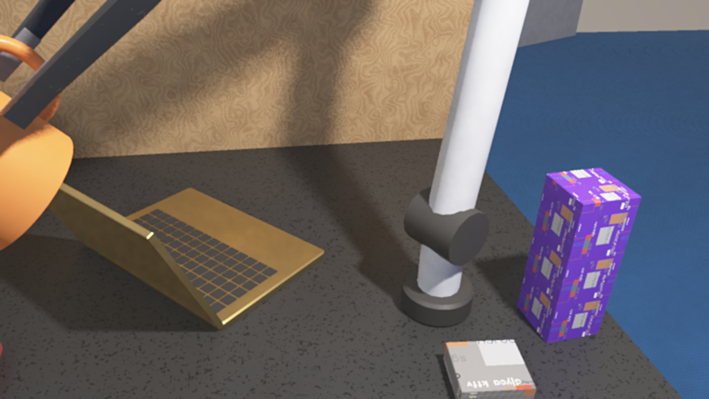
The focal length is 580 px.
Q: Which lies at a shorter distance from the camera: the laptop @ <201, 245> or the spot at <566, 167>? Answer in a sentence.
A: In the comparison between the laptop @ <201, 245> and the spot at <566, 167>, the closer to the camera is the laptop @ <201, 245>.
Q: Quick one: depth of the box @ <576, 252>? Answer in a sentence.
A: From where the picture was taken, the box @ <576, 252> is about 64.8 cm away.
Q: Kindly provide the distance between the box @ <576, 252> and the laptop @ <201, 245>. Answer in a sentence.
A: Going straight from the box @ <576, 252> to the laptop @ <201, 245> covers 51.2 cm.
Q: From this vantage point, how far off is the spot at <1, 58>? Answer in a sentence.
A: The depth of the spot at <1, 58> is 38.0 cm.
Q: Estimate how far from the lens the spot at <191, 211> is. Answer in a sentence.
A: Relative to the camera, the spot at <191, 211> sits at a depth of 93.2 cm.
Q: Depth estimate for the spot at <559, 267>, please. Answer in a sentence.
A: The spot at <559, 267> has a depth from the camera of 66.9 cm.
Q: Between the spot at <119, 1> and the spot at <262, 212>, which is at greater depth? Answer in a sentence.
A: In terms of distance to the camera, between the spot at <119, 1> and the spot at <262, 212> the larger belongs to the spot at <262, 212>.
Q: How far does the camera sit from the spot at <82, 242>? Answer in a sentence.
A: The camera is separated from the spot at <82, 242> by 85.6 cm.
